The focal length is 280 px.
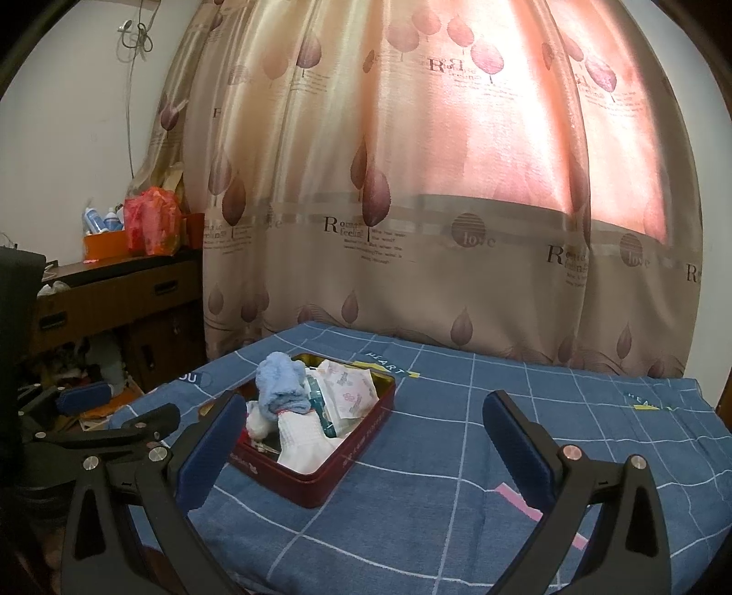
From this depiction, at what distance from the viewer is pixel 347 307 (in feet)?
2.424

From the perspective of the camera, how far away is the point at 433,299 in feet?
2.061

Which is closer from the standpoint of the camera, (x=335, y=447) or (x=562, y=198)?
(x=335, y=447)

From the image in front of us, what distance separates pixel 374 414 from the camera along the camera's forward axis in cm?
33.8

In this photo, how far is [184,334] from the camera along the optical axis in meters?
0.862

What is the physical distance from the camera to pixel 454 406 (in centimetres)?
42.3

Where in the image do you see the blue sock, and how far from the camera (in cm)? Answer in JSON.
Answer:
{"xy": [281, 384], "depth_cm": 30.4}

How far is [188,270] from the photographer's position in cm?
82.4

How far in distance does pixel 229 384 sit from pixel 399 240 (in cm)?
45.2

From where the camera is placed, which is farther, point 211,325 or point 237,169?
point 211,325

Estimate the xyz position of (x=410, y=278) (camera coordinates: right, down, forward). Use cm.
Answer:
(10.4, -7.4, 63.2)

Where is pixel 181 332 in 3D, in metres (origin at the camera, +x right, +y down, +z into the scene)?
(-0.648, 0.073, 0.846)

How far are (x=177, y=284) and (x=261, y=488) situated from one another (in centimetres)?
80.9

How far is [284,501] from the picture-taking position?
0.757ft

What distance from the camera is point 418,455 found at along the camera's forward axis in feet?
1.024

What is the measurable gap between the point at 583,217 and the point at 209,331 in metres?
1.007

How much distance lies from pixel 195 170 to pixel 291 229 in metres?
0.570

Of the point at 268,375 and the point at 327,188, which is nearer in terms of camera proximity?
the point at 268,375
